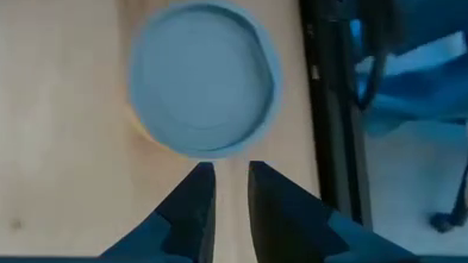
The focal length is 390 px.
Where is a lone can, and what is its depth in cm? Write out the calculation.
Location: (204, 76)
Opposite edges: (128, 79), (280, 79)
Size in the image = 280 - 128 = 152 px
Physical size ≈ 6.2 cm
Depth = focal length * physical size / size in the image = 390 * 6.2 / 152 = 15.9 cm
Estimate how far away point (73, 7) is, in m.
0.173
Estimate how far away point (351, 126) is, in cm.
20.1
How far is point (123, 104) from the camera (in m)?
0.175
